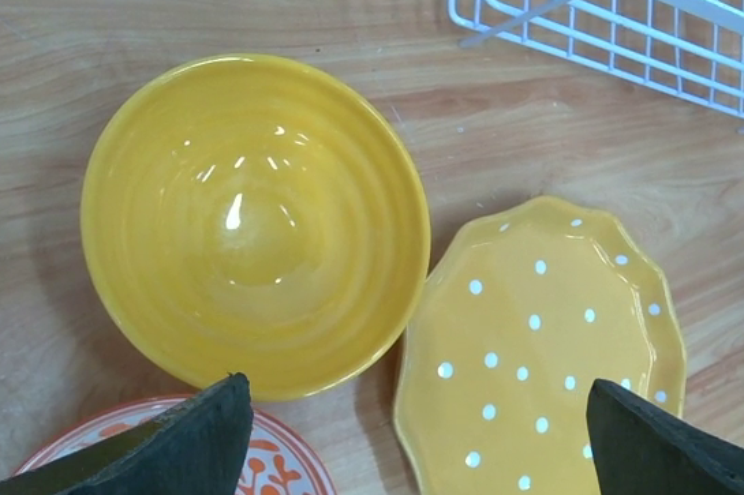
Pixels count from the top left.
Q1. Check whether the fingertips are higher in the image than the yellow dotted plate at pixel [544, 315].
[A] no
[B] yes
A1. A

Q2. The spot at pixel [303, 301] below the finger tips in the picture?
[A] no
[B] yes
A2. A

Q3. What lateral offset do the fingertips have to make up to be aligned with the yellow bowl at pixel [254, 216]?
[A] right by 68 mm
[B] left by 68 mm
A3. B

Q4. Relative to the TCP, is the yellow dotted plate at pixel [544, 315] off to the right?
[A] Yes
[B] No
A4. A

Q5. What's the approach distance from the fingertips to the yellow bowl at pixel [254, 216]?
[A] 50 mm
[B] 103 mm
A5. B

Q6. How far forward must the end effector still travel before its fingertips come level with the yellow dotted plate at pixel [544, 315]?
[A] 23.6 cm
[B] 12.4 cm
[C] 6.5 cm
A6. B

